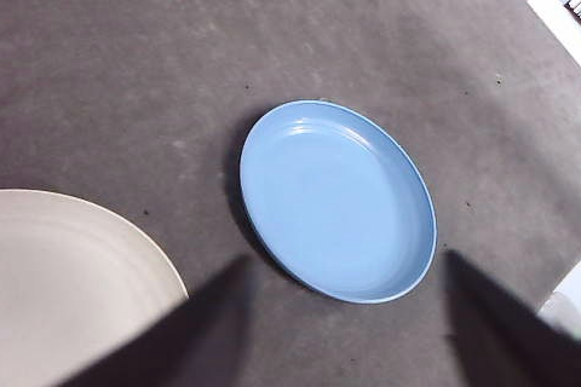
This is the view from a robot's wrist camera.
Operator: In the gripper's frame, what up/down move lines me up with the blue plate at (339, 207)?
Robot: 16.4cm down
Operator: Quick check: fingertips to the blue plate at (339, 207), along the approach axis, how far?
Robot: ~33.9cm
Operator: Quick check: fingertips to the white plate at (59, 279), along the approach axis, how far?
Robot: ~18.8cm
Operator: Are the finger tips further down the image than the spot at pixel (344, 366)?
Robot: no
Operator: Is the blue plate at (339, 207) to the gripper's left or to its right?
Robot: left
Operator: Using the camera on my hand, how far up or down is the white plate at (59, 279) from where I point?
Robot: 13.5cm down
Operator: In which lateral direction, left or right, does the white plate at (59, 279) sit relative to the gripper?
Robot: left
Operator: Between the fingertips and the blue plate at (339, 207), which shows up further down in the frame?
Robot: the fingertips
